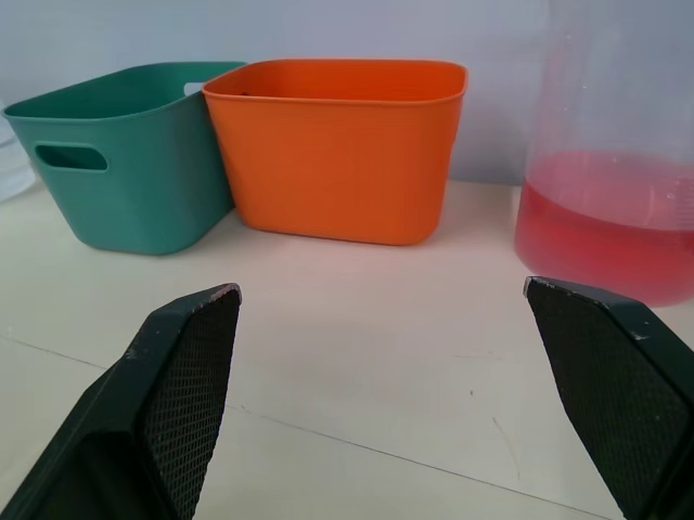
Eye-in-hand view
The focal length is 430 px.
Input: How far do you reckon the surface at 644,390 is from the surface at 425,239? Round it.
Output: Approx. 38 cm.
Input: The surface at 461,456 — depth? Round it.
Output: Approx. 24 cm.
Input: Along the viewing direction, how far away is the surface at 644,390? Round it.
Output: Approx. 6 cm.
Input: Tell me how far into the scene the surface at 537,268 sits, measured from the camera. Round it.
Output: Approx. 37 cm.
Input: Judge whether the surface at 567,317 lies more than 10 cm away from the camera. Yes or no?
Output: No.
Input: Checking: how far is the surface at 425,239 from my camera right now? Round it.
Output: Approx. 44 cm.
